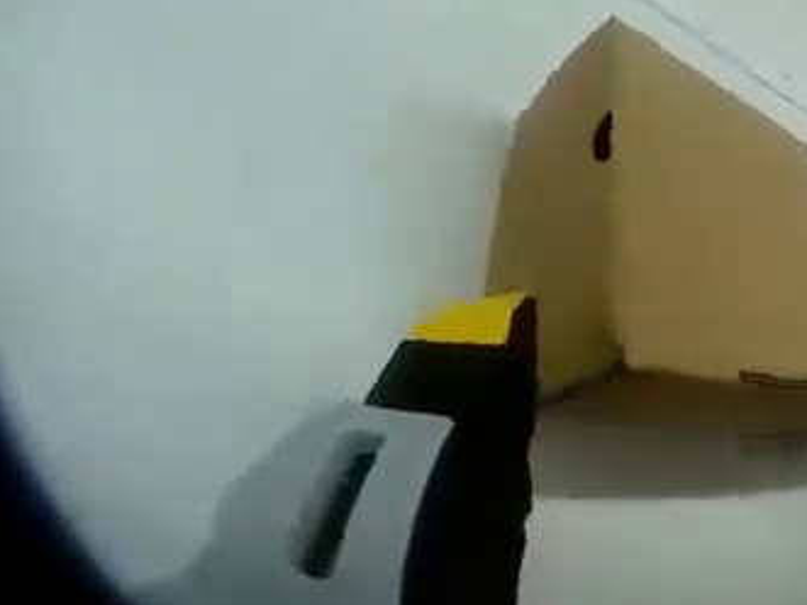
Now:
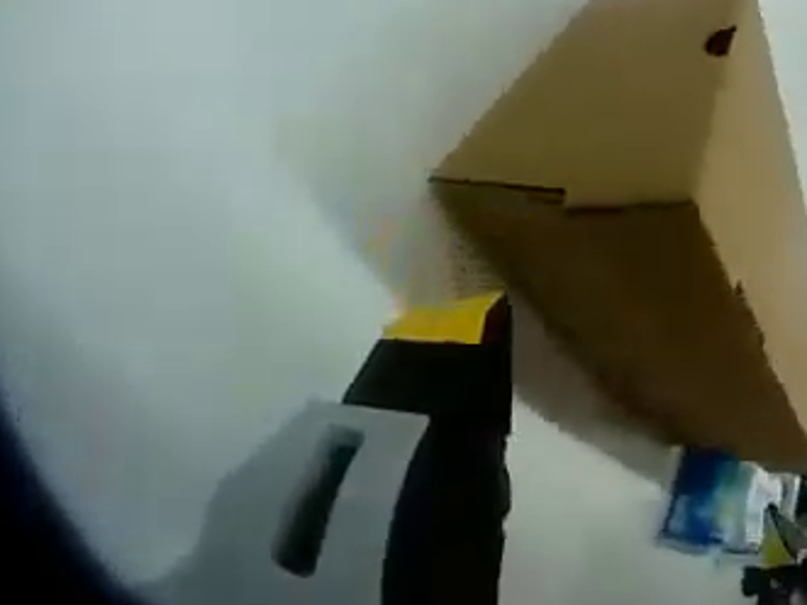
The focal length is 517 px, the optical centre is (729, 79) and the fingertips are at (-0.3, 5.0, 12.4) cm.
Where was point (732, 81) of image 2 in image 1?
[622, 176]
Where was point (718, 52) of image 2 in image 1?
[603, 155]
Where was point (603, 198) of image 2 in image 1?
[586, 373]
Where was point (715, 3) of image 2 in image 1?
[594, 90]
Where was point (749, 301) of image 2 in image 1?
[766, 373]
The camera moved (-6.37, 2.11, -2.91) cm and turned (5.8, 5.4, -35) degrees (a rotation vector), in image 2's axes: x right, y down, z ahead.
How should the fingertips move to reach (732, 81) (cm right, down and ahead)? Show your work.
Match in image 1: (622, 176)
Lens distortion: small
Without the rotation = (622, 176) rotated by (-5.8, -5.4, 35) degrees = (516, 133)
Parallax in x = 516 − 732 = -216 px
Pixels from centre = 516 − 729 = -213 px
Depth = (focal length × move right − pixels from centre × move ahead) / parallax = (517 × (-6.37) − (-213) × (-2.91)) / (-216) = (-3293.29 − 619.83) / (-216) = -3913.12 / (-216) = 18.1 cm
Right of the camera = (x − centre x) × depth / focal length = (732 − 729) × 18.1 / 517 = 0.1 cm
Down from the camera = (y − centre y) × depth / focal length = (81 − 79) × 18.1 / 517 = 0.1 cm
Offset = (right, down, depth) − fingertips = (0.1, 0.1, 18.1) − (-0.3, 5.0, 12.4) = (0.4, -4.9, 5.7) cm
Between the fingers? no
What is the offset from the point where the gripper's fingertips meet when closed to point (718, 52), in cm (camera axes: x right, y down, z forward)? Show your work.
Match in image 1: (603, 155)
Lens distortion: small
Without the rotation = (603, 155) rotated by (-5.8, -5.4, 35) degrees = (513, 104)
Parallax in x = 513 − 718 = -205 px
Pixels from centre = 513 − 729 = -216 px
Depth = (focal length × move right − pixels from centre × move ahead) / parallax = (517 × (-6.37) − (-216) × (-2.91)) / (-205) = (-3293.29 − 628.56) / (-205) = -3921.85 / (-205) = 19.1 cm
Right of the camera = (x − centre x) × depth / focal length = (718 − 729) × 19.1 / 517 = -0.4 cm
Down from the camera = (y − centre y) × depth / focal length = (52 − 79) × 19.1 / 517 = -1.0 cm
Offset = (right, down, depth) − fingertips = (-0.4, -1.0, 19.1) − (-0.3, 5.0, 12.4) = (-0.1, -6.0, 6.7) cm
Between the fingers? no
